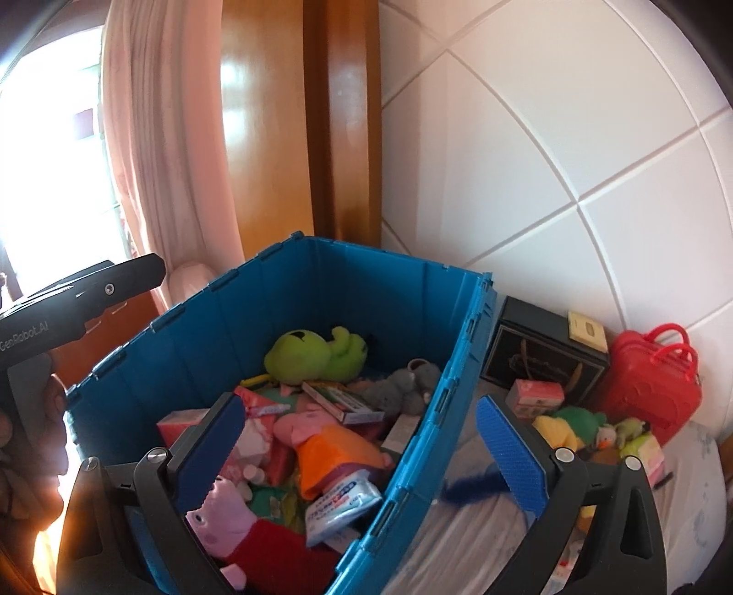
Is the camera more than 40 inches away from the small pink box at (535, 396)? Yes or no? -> No
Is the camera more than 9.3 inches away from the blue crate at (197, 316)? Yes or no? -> Yes
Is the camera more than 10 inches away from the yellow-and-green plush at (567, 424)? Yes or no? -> Yes
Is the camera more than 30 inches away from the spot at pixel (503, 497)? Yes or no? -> No
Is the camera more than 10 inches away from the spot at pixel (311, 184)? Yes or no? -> Yes
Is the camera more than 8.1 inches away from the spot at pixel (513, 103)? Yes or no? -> Yes
